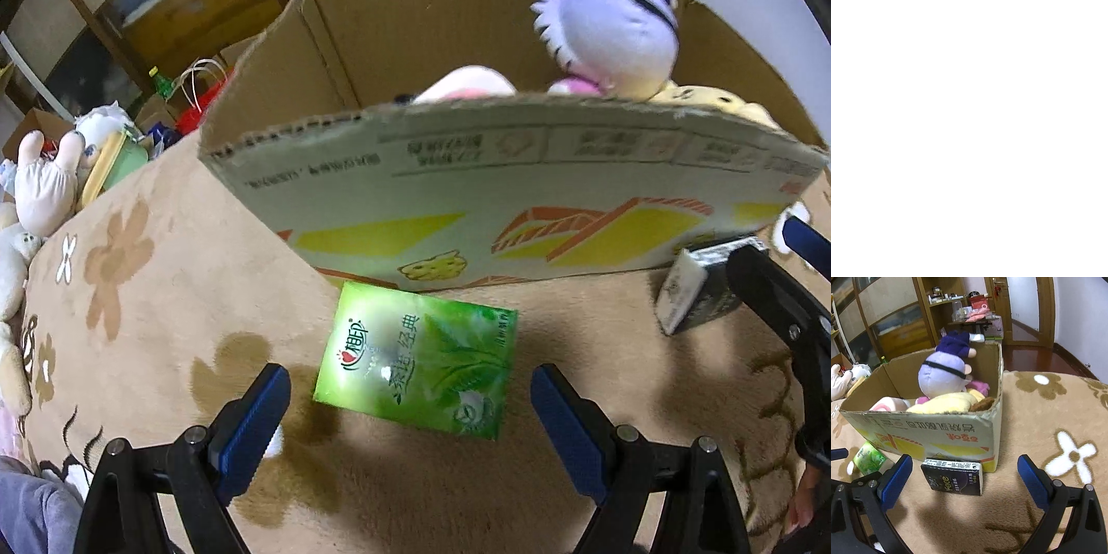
distance from camera to the purple plush at pixel [944, 373]? Answer: 5.9 in.
Along the viewing direction, how far away is the surface at [933, 485]? Answer: 5.4 in.
What's the z-distance of the surface at [965, 503] from the camera? Answer: 5.2 in.
